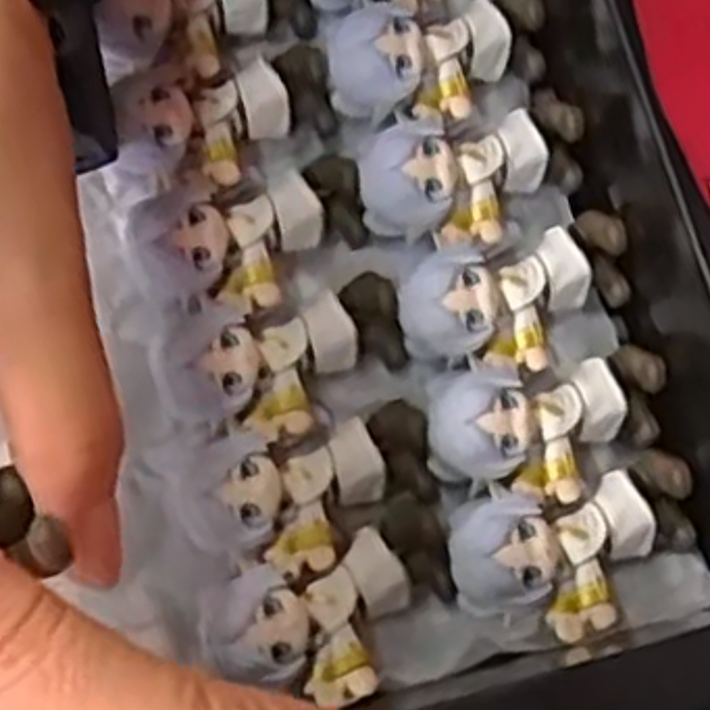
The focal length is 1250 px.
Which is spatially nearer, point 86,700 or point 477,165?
point 86,700

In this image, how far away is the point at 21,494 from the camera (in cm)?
23.4

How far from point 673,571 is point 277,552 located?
101mm

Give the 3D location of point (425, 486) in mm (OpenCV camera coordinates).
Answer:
(18, 34, 324)

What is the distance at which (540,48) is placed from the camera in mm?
352

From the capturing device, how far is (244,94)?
33.5 cm

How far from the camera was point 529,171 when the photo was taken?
33.5cm

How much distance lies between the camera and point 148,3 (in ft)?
1.109

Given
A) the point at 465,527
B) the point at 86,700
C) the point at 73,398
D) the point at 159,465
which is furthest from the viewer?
the point at 159,465

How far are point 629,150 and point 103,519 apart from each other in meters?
0.185

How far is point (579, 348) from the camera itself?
336 millimetres

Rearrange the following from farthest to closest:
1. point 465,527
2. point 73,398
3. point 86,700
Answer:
point 465,527, point 73,398, point 86,700

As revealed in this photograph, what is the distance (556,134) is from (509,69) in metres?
0.026

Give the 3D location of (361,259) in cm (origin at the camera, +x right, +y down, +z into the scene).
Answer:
(0.2, -2.7, 34.4)

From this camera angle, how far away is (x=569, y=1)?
1.145 ft

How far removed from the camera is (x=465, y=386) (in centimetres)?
30.9

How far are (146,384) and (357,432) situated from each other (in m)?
0.064

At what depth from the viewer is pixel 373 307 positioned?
334 millimetres

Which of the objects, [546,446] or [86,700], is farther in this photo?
[546,446]

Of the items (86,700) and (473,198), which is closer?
(86,700)

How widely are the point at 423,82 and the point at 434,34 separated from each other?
0.52 inches

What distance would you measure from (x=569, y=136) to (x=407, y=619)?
0.137 m

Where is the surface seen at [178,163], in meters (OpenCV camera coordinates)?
(-0.047, -0.051, 0.336)
